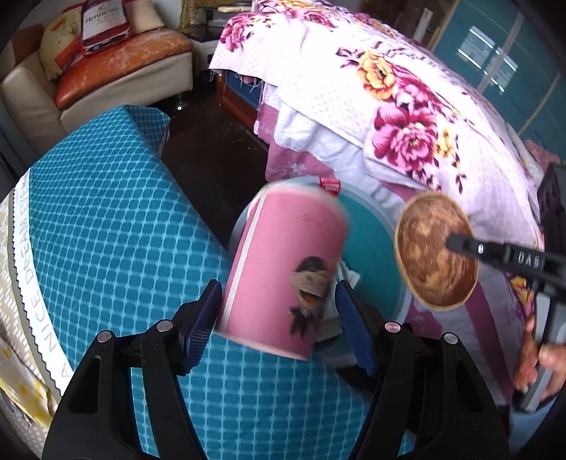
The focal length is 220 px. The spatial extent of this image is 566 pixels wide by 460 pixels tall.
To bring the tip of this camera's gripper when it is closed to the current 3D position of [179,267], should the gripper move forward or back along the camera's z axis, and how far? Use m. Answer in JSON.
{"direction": "forward", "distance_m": 0.025}

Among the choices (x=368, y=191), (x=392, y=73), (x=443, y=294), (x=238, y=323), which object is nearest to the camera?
(x=238, y=323)

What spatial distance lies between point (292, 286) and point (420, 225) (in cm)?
16.2

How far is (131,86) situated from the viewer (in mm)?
605

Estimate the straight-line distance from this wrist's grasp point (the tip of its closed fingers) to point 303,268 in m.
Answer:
0.040

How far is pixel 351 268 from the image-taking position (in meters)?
0.379

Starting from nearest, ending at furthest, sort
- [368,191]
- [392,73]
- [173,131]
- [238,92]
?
[392,73] → [368,191] → [238,92] → [173,131]

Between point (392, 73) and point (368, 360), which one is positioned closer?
point (368, 360)

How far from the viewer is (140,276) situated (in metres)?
0.146

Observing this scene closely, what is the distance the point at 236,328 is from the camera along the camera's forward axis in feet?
0.287

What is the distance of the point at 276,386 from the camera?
0.423 ft

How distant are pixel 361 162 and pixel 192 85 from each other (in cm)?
96.0

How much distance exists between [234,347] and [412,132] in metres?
0.356

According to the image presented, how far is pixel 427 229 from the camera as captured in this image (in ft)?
0.587

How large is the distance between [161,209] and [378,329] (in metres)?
0.182

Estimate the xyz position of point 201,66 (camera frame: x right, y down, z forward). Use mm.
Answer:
(-441, -964, 959)

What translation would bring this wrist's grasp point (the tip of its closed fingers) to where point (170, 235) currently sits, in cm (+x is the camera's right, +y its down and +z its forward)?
(-8.7, -3.0, 3.3)

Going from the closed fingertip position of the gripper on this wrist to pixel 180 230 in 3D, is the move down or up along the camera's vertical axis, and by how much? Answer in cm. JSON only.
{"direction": "up", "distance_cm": 3.5}

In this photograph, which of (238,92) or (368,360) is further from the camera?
(238,92)

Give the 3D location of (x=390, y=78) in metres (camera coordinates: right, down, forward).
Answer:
(0.176, -0.236, 0.243)

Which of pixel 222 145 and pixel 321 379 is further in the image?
pixel 222 145

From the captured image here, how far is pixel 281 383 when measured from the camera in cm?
13.1

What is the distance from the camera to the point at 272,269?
0.094 meters

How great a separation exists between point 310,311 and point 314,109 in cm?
38.0

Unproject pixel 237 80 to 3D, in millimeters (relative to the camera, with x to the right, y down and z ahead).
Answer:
(-114, -436, 517)

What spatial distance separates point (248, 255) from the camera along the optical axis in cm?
10.0

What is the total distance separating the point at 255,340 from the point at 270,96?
20.74 inches
